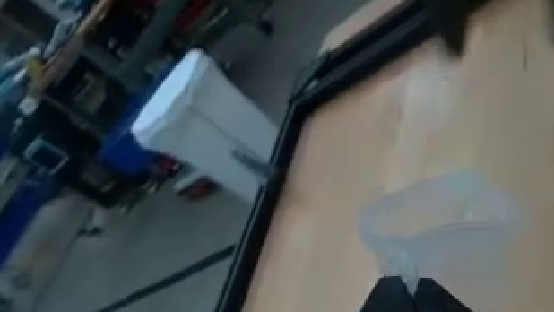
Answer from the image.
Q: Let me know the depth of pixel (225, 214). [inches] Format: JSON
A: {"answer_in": 116.4}
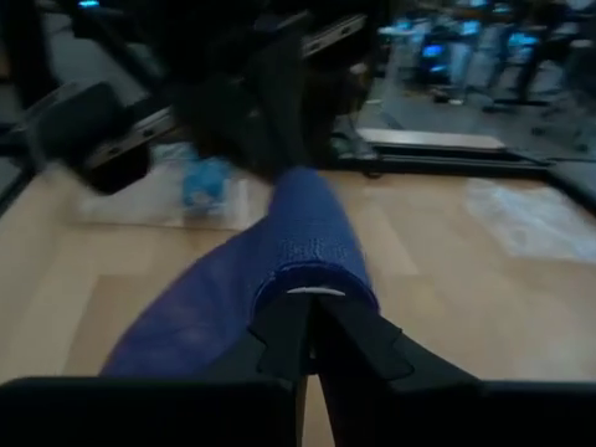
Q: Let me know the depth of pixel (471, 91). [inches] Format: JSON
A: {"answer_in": 170.9}
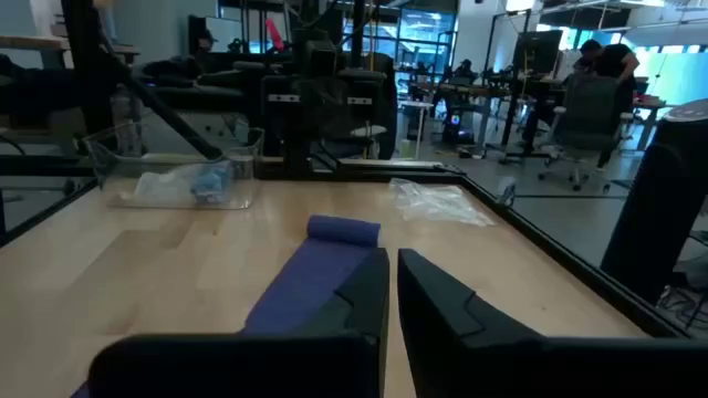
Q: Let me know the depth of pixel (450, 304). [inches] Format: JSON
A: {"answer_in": 2.7}
